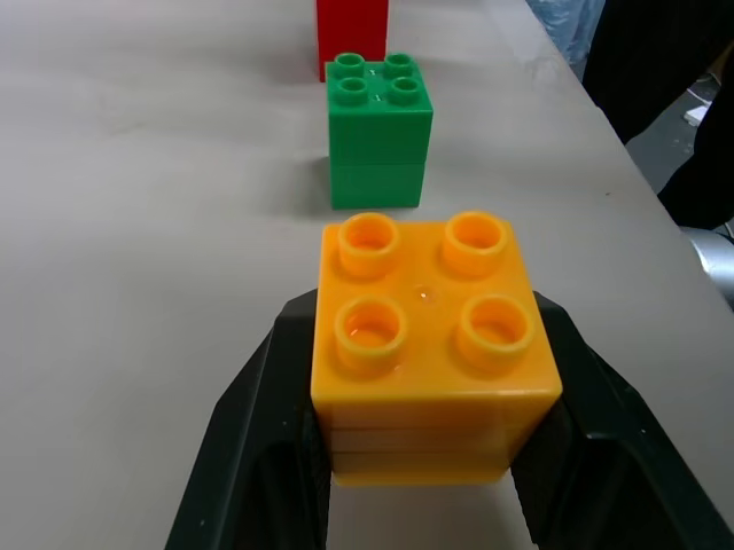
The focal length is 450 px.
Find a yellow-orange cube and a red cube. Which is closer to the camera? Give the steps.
Yellow-orange cube: pixel (432, 350), depth ~ 6.4 cm
Red cube: pixel (352, 34), depth ~ 19.4 cm
Depths: 6.4 < 19.4
Closer to the camera: yellow-orange cube
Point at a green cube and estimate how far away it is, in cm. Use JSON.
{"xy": [379, 131], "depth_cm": 13.6}
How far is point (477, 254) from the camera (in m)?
0.069
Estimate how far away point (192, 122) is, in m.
0.186
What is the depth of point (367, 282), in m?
0.071
